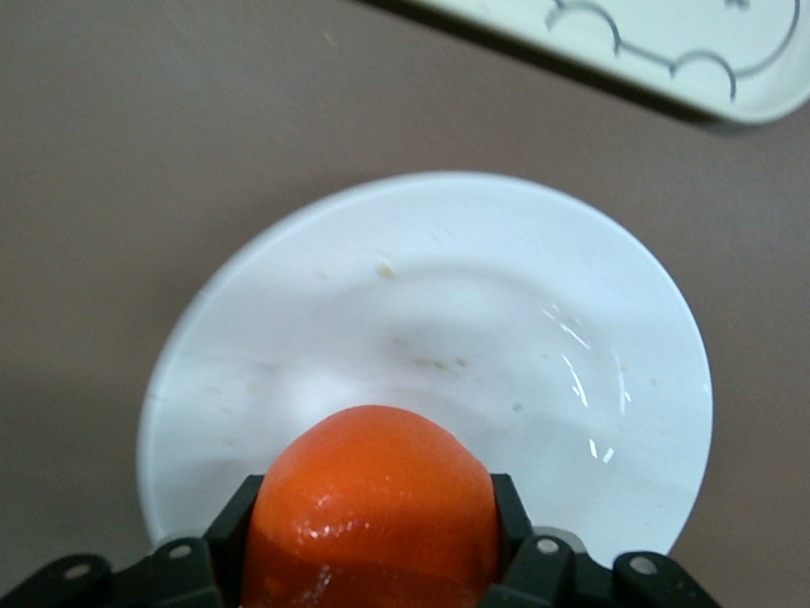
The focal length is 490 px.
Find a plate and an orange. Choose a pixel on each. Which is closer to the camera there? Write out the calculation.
Plate: at (479, 303), depth ≈ 19.2 cm
Orange: at (375, 513), depth ≈ 11.5 cm
Comparison: 11.5 < 19.2
Closer to the camera: orange
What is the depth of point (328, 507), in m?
0.115
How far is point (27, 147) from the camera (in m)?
0.173
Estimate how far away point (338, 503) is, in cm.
11.5
